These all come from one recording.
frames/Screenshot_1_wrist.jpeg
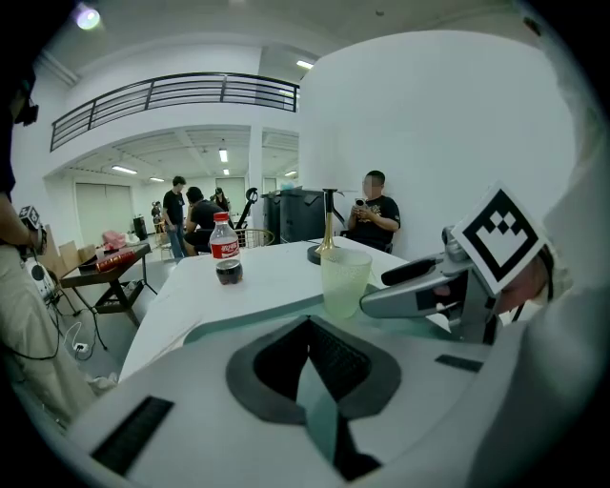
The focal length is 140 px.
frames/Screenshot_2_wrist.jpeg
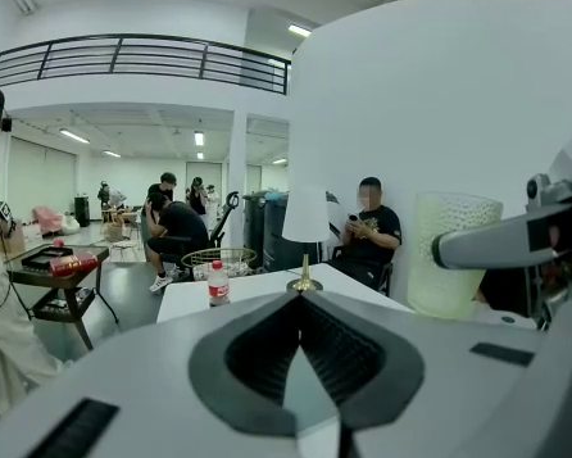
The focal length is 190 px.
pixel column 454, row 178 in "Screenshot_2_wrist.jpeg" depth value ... 98 cm
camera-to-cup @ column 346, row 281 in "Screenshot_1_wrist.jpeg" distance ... 19 cm
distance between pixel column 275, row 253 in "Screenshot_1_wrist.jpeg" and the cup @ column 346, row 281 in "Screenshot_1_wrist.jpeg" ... 35 cm
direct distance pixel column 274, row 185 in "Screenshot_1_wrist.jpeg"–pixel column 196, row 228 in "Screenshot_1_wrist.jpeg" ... 471 cm
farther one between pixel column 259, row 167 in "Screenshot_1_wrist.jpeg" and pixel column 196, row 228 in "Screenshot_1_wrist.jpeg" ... Pixel column 259, row 167 in "Screenshot_1_wrist.jpeg"
